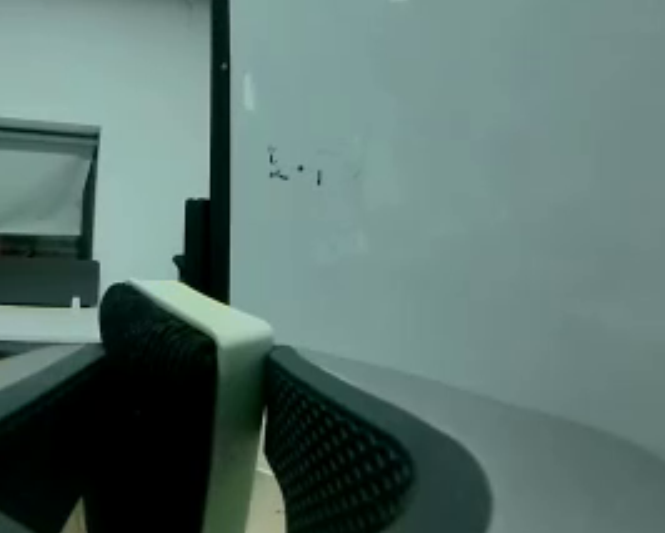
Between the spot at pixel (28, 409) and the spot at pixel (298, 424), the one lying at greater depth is the spot at pixel (298, 424).
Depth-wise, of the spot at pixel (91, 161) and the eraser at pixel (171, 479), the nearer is the eraser at pixel (171, 479).
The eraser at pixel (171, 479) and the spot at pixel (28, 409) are 4.8 cm apart.
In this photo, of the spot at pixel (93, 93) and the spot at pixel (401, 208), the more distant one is the spot at pixel (93, 93).
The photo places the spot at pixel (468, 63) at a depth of 21.7 cm.
